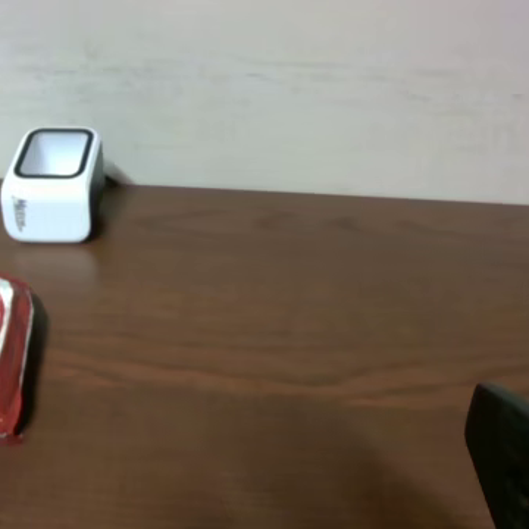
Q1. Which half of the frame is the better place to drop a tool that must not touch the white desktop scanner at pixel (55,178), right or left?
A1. Right

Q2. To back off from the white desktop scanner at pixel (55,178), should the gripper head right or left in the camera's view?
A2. Right

